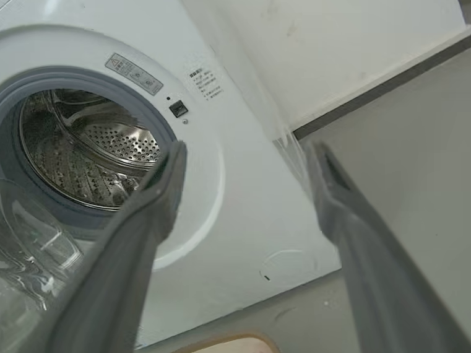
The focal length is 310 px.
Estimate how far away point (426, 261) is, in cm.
57.8
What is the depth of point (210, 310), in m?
0.685
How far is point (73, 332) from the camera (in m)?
0.055
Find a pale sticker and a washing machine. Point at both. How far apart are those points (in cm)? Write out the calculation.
Pale sticker: at (120, 64), depth ≈ 44.5 cm
Washing machine: at (34, 63), depth ≈ 44.1 cm
Offset in the image plane ≈ 12.4 cm
Depth offset = 44.5 − 44.1 = 0.4 cm
Total distance = √(offset in the image plane² + depth offset²) = √(12.4² + 0.4²) = 12.4 cm
